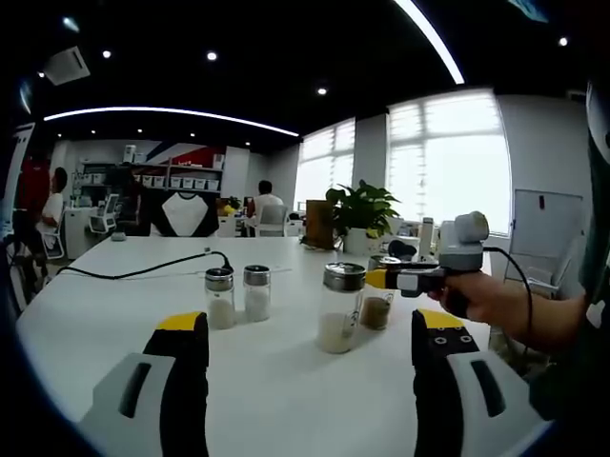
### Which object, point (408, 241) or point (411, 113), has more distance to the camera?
Point (411, 113)

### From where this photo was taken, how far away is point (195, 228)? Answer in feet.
3.6 feet

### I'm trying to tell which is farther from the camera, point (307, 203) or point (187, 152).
Point (187, 152)

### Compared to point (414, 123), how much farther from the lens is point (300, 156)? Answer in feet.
7.1 feet

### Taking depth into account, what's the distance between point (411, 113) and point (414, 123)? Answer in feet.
0.5 feet

